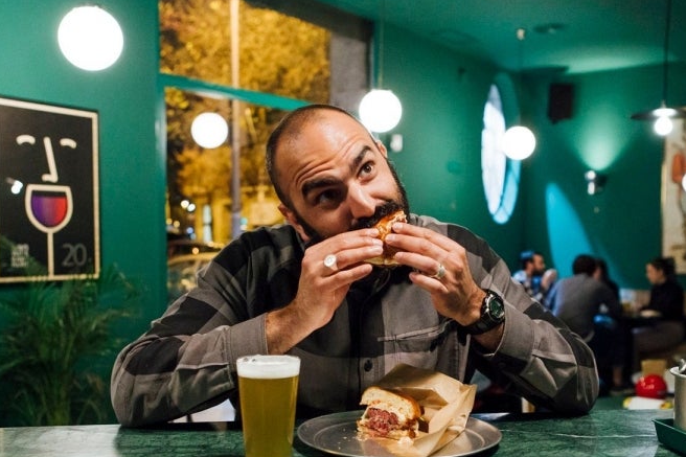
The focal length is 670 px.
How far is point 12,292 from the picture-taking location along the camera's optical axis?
4002 mm

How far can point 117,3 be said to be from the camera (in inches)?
183

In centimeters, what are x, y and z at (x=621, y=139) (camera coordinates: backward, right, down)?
(-937, 394, -126)

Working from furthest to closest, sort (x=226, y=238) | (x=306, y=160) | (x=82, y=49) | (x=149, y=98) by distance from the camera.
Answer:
1. (x=226, y=238)
2. (x=149, y=98)
3. (x=82, y=49)
4. (x=306, y=160)

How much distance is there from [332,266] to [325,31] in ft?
20.0

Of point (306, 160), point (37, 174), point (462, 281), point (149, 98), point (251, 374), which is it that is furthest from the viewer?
point (149, 98)

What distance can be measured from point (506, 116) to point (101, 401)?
7.72 meters

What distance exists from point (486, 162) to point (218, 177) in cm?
476

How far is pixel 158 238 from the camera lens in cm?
499

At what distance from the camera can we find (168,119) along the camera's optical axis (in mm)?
5240

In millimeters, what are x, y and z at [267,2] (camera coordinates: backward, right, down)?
(-6213, -701, -2092)

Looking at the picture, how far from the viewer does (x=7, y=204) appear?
3.97m

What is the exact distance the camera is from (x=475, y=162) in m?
8.96

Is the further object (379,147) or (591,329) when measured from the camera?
(591,329)

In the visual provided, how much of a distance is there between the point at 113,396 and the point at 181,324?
0.23 metres

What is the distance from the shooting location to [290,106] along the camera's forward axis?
6551 millimetres

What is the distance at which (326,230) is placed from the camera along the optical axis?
169cm

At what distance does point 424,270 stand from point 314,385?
50 centimetres

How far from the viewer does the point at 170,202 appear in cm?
524

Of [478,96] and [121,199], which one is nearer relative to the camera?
[121,199]

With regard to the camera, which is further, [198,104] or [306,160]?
[198,104]

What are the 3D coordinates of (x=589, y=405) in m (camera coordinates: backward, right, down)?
(-1.53, 0.57, 0.41)

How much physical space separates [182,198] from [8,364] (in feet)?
7.28
